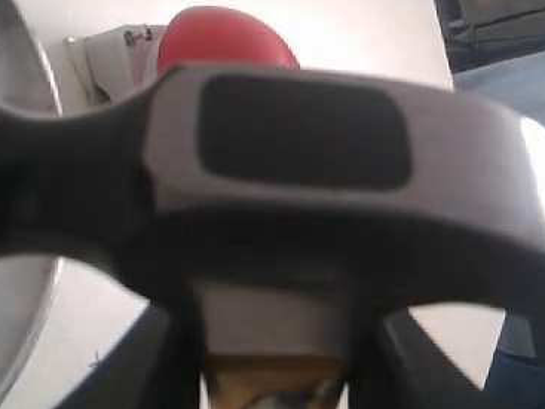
Distance to point <155, 69> exceeds distance to point <134, 268> by how much?
[1] 9.1 in
[2] 5.9 in
1
Point <386, 113>: less than 5 in from camera?
[1] No
[2] Yes
2
Estimate depth: point <354, 55>.
[1] 23.4 in
[2] 67.1 in
[3] 39.6 in
[4] 13.8 in
1
What's the distance from my viewpoint to point <419, 52>?
[1] 14.4 in
[2] 30.4 in
[3] 64.3 in
2
Say the depth of point <524, 155>.
[1] 0.7 in
[2] 1.0 in
[3] 2.6 in
[4] 1.7 in
3
Quick check: how far is point <354, 55> from point <419, 52>?
[1] 8.0 in
[2] 3.8 in
1
Report the depth value at point <48, 205>.
[1] 4.1 in
[2] 2.6 in
2
Not the pixel distance, the real one: how far is point <134, 268> from point <524, 155>?
[1] 2.5 in
[2] 7.9 in
[3] 1.4 in
[4] 4.5 in
3
